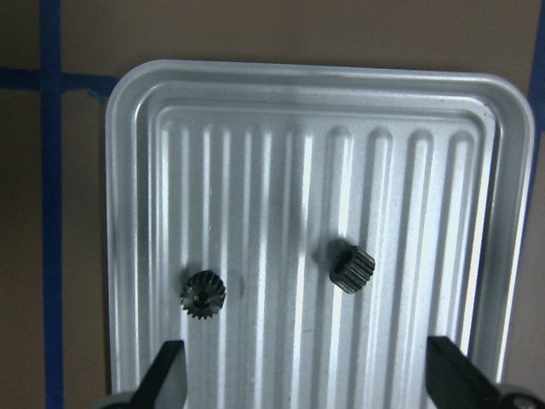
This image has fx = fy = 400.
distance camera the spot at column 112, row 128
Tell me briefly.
Around 18.1 centimetres.
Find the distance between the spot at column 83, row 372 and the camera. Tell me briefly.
21.4 centimetres from the camera.
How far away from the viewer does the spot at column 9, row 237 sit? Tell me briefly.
That's 20.3 centimetres.
